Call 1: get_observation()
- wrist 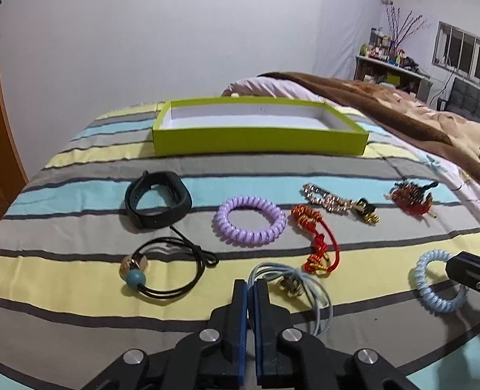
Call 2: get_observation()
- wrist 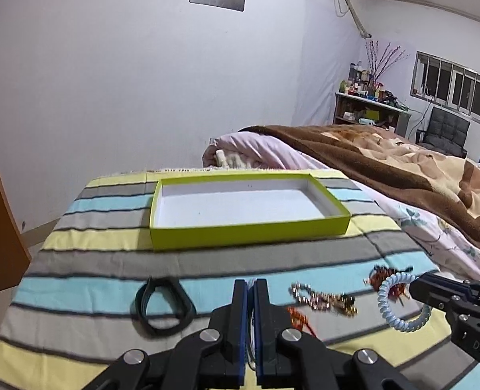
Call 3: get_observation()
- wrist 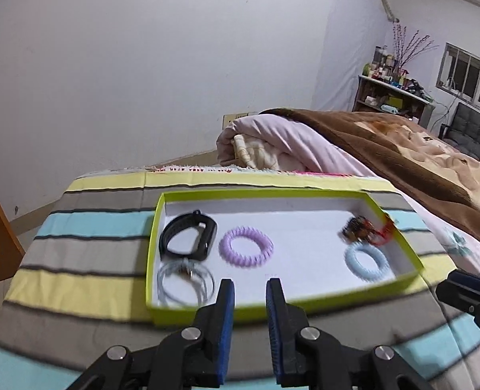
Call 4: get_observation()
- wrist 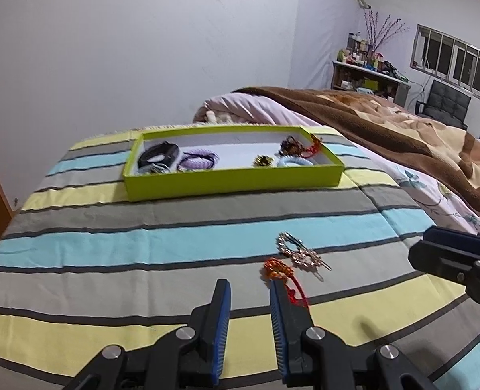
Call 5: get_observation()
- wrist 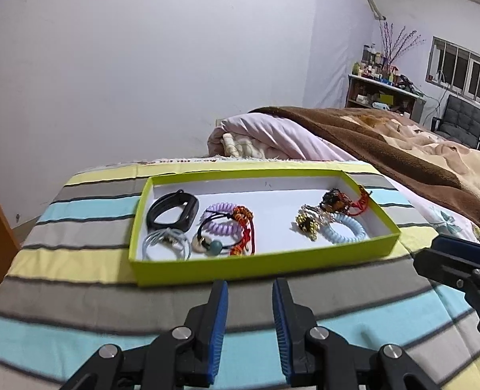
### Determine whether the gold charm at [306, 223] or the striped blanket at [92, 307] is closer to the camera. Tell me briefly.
The striped blanket.

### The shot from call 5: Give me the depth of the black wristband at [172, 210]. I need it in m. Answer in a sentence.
I'd say 0.296 metres.

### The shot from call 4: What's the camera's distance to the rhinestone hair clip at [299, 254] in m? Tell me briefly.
Roughly 0.216 metres from the viewpoint.

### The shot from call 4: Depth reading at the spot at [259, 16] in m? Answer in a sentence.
I'd estimate 1.346 metres.

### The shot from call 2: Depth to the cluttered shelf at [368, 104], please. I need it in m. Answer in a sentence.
That's 2.186 metres.

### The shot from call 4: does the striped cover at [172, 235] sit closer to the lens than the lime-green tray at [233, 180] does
yep

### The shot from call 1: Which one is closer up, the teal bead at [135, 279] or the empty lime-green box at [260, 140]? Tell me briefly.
The teal bead, by the look of it.

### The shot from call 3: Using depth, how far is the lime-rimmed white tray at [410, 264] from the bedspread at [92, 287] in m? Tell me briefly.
Close to 0.342 metres.

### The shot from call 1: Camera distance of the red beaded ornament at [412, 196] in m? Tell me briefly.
Somewhere near 0.214 metres.

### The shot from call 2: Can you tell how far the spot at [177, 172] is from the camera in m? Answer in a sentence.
I'd say 0.502 metres.

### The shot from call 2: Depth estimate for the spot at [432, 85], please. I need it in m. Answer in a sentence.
That's 1.779 metres.

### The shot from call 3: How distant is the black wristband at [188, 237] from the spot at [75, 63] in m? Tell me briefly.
Straight line: 1.020 metres.

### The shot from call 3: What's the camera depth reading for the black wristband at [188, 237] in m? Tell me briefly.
0.263 metres or so.

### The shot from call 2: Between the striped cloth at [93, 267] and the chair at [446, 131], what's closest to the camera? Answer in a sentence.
The nearer one is the striped cloth.

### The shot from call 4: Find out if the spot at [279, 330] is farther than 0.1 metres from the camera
nope

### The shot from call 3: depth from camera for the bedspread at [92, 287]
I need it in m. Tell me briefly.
Estimated at 0.194 metres.

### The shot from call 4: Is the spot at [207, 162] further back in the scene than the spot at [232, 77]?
nope

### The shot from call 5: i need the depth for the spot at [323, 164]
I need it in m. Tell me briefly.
About 0.436 metres.

